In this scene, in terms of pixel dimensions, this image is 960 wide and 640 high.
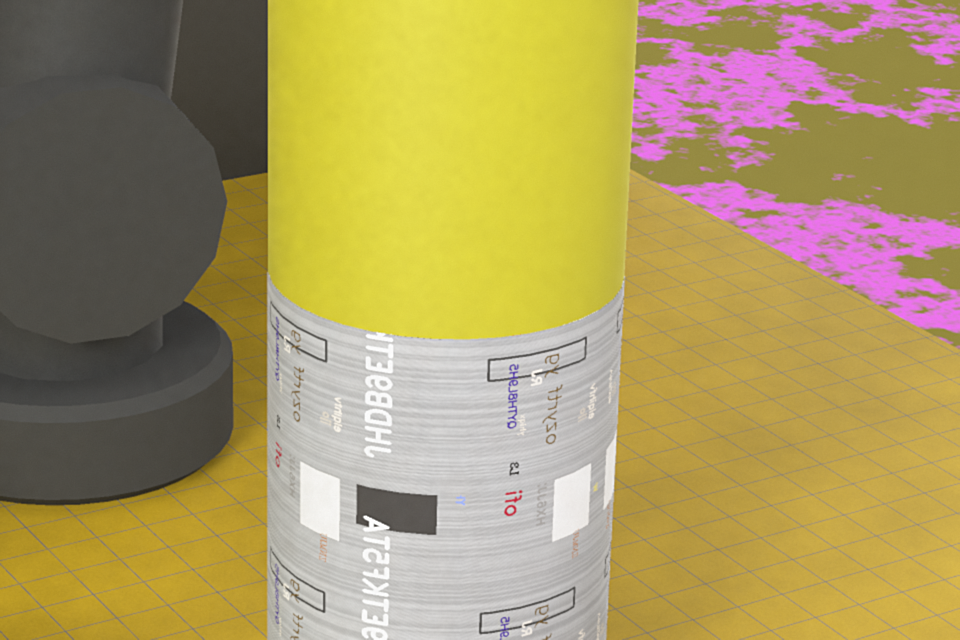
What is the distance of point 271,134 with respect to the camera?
27.92 inches

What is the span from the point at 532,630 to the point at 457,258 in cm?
10.3

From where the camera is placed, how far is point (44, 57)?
36.01 inches

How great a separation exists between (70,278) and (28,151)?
45mm

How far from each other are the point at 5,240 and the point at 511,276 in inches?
10.65

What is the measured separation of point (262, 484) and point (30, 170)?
0.134 m

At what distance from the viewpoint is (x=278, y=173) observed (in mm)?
706

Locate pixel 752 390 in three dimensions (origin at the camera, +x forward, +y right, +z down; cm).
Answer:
(104.8, 9.6, 2.5)

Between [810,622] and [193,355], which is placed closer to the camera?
[810,622]

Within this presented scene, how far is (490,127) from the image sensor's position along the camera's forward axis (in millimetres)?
674

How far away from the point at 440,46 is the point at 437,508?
0.380ft

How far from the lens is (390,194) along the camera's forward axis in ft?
2.237

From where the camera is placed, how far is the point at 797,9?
154.47 inches

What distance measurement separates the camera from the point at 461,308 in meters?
0.691

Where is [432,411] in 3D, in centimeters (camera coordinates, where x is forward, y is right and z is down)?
(70.1, -1.1, 2.2)

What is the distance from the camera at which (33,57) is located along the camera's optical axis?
916 millimetres

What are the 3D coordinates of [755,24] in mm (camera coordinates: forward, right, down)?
(3857, 358, -384)

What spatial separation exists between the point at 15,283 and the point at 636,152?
2.503 metres

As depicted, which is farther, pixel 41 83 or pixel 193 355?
pixel 193 355

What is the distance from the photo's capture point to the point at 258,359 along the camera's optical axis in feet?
3.480

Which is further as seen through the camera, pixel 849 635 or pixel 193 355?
pixel 193 355
